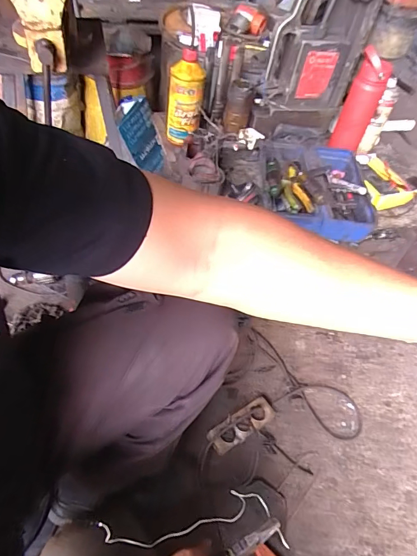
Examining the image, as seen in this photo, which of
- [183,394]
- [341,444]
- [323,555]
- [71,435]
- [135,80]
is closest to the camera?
[71,435]

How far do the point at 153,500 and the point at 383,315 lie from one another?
0.606 m

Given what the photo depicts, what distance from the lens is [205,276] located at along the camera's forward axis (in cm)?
32.3

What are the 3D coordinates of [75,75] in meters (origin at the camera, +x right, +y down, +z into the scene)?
(-0.296, -0.447, 0.866)

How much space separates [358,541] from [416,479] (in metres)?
0.205

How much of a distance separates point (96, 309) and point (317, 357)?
711mm

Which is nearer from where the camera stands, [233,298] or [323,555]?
[233,298]

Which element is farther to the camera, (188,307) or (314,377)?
(314,377)

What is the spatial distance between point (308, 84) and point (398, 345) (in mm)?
749

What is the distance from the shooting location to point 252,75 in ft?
3.915

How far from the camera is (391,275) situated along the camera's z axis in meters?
0.336

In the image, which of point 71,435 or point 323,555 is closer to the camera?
point 71,435

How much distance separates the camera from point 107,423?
49.1 cm

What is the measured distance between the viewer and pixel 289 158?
3.206 feet

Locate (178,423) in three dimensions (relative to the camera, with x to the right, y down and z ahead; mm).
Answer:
(-44, 210, 556)

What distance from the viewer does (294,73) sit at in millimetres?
1039

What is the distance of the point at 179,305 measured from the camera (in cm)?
51.6

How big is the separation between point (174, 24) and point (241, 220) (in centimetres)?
131.9

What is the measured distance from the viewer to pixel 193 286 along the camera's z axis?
1.077 ft

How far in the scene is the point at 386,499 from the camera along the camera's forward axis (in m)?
0.836

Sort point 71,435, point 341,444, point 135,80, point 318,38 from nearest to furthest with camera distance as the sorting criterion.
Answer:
point 71,435 → point 341,444 → point 318,38 → point 135,80

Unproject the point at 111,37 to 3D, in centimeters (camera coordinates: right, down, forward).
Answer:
(-33.6, -82.7, 135.8)

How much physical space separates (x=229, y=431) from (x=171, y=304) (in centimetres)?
43.4
